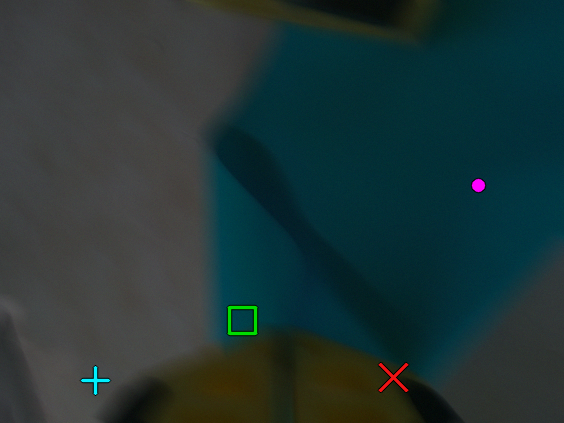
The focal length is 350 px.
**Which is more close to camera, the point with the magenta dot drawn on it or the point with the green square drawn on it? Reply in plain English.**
Of the point with the magenta dot drawn on it and the point with the green square drawn on it, the one in front from the camera's view is the point with the magenta dot drawn on it.

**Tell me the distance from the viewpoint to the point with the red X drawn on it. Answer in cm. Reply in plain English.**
The picture puts the point with the red X drawn on it at a depth of 6.5 cm.

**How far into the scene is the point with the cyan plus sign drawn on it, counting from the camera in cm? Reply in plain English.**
Along the camera's viewing axis, the point with the cyan plus sign drawn on it is 16.1 cm out.

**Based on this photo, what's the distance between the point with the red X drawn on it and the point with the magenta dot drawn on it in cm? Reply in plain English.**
From the point with the red X drawn on it to the point with the magenta dot drawn on it it is 4.5 cm.

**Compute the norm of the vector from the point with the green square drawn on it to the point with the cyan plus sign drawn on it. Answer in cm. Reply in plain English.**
Measured point to point, the point with the green square drawn on it and the point with the cyan plus sign drawn on it are 10.3 cm apart.

